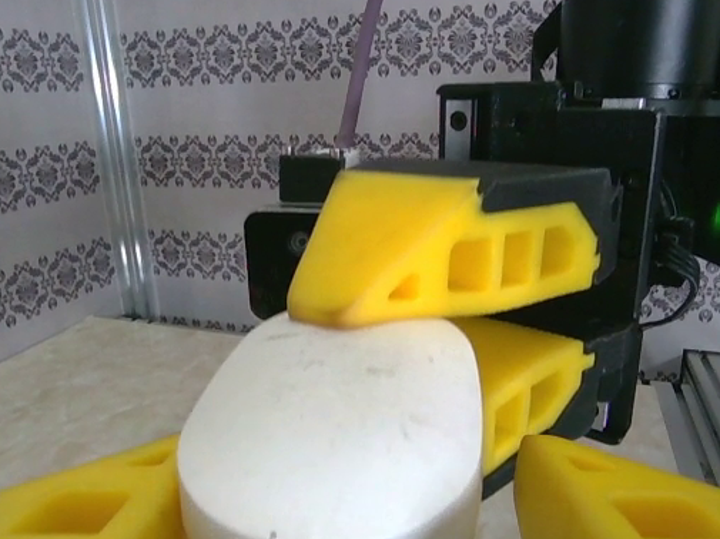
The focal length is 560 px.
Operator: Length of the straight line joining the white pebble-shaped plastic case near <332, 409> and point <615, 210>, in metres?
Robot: 0.087 metres.
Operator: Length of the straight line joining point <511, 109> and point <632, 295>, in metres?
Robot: 0.057 metres.
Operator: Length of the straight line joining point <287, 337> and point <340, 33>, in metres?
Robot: 0.613 metres.
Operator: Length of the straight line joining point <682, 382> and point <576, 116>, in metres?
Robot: 0.558 metres.
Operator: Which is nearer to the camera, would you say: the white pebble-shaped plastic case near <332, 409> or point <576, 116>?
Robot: The white pebble-shaped plastic case near <332, 409>.
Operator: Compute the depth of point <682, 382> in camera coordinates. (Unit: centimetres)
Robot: 58.7 centimetres.
